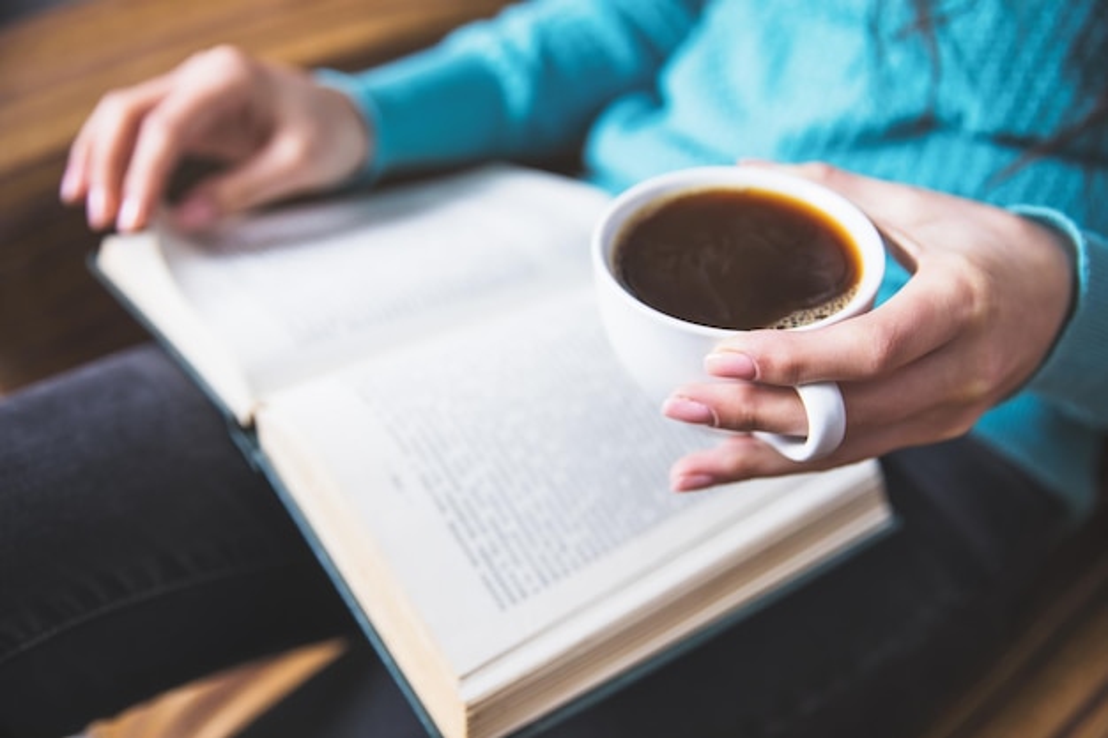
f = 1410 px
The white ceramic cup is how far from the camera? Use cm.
about 43.6 cm
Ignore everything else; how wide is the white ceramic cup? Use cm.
about 9.2 cm
